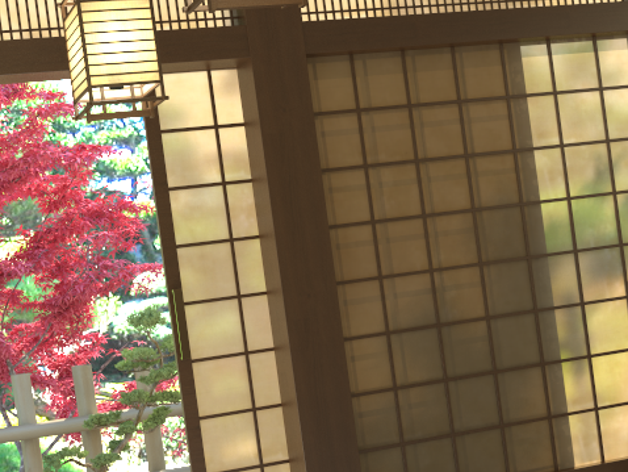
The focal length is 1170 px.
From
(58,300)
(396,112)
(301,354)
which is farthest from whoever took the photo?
(58,300)

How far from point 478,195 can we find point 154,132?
5.04 ft

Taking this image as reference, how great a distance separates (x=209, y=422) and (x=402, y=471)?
90 cm

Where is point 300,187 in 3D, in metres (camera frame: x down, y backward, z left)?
(-0.21, -5.04, 0.06)

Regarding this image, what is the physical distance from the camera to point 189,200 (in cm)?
505

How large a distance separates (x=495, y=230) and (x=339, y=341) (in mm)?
977

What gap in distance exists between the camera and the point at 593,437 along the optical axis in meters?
5.61

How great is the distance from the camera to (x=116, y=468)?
11.0 metres

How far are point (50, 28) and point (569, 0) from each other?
2.50 meters

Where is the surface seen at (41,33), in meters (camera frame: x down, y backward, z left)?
(-0.83, -4.75, 1.12)

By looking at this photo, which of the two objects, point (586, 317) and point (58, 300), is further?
point (58, 300)

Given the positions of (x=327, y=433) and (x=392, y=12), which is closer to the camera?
(x=327, y=433)

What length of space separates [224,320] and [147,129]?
89 cm

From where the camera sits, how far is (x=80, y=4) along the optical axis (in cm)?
326

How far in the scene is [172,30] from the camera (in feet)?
16.0

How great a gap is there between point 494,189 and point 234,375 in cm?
150

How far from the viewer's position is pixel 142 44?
10.9 feet

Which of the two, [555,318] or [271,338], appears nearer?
[271,338]

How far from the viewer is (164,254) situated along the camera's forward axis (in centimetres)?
498

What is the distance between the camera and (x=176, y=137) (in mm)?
5056

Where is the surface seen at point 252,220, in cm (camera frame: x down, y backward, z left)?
(-7, -516, 27)

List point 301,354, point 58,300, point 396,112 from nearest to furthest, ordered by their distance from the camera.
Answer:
point 301,354 < point 396,112 < point 58,300

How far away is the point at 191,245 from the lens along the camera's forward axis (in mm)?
5031
